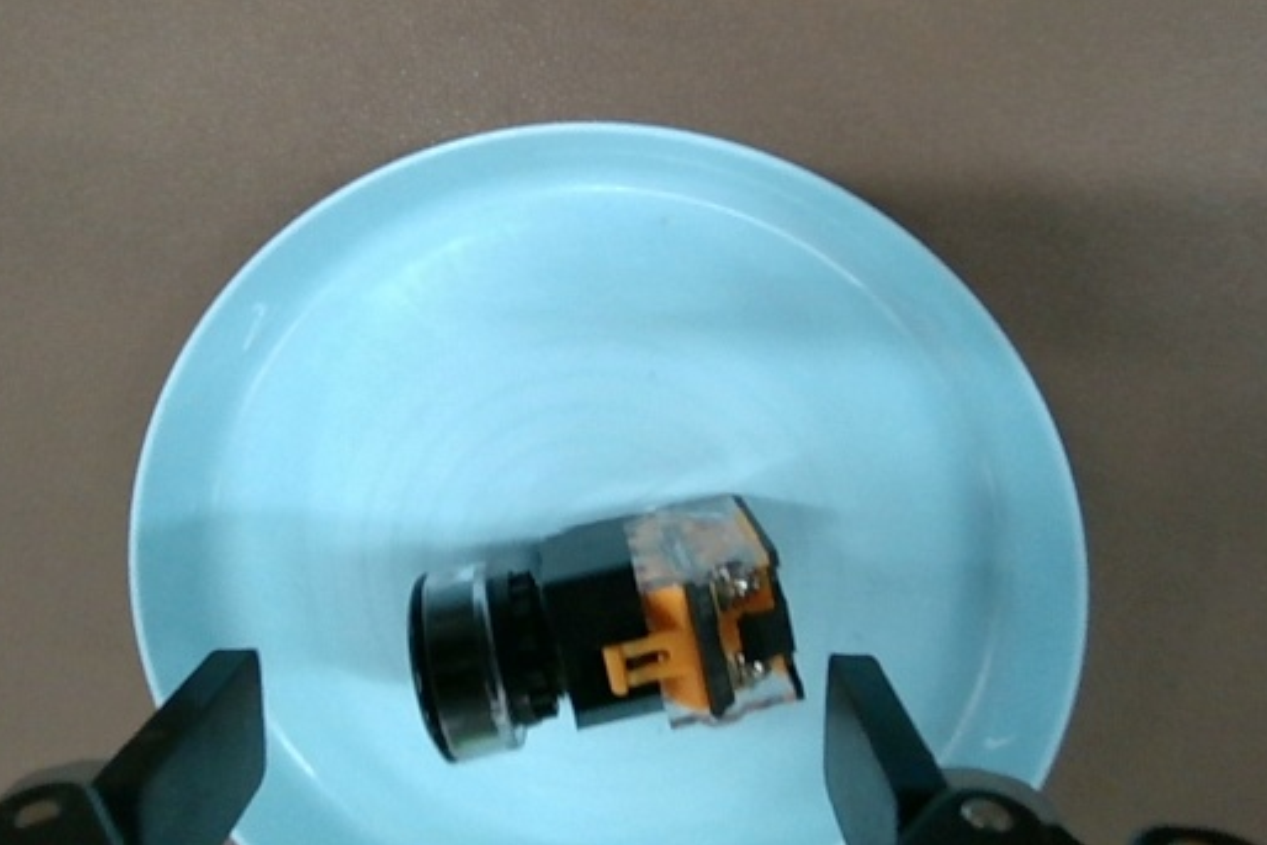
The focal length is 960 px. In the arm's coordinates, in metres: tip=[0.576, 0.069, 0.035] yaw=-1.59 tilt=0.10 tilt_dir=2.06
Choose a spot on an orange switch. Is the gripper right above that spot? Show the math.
Orange switch: pixel (602, 626)
Where the gripper would land: (550, 686)
Offset right in the image ≈ 0.009 m
Offset up in the image ≈ 0.012 m
Image right, in the arm's axes = (cos(yaw), sin(yaw)) = (cos(-1.59), sin(-1.59)) = (-0.019, -1.000)
Image up, in the arm's axes = (-sin(yaw), cos(yaw)) = (1.000, -0.019)
Move = offset right · image right + offset up · image up = 0.009 · (-0.019, -1.000) + 0.012 · (1.000, -0.019) = (0.012, -0.009) m
Target = tip + move = (0.576, 0.069) + (0.012, -0.009) = (0.588, 0.060) m
Length of the move = √(0.012² + (-0.009)²) = 0.015 m
Lined up (within 0.02 m)? 0.015 < 0.02, so yes
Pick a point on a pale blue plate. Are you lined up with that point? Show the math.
Pale blue plate: pixel (545, 259)
Where the gripper would land: (550, 686)
Offset right in the image ≈ -0.003 m
Offset up in the image ≈ 0.075 m
Image right, in the arm's axes = (cos(yaw), sin(yaw)) = (cos(-1.59), sin(-1.59)) = (-0.019, -1.000)
Image up, in the arm's axes = (-sin(yaw), cos(yaw)) = (1.000, -0.019)
Move = offset right · image right + offset up · image up = -0.003 · (-0.019, -1.000) + 0.075 · (1.000, -0.019) = (0.075, 0.002) m
Target = tip + move = (0.576, 0.069) + (0.075, 0.002) = (0.651, 0.071) m
Length of the move = √(0.075² + 0.002²) = 0.075 m
Lined up (within 0.02 m)? 0.075 ≥ 0.02, so no
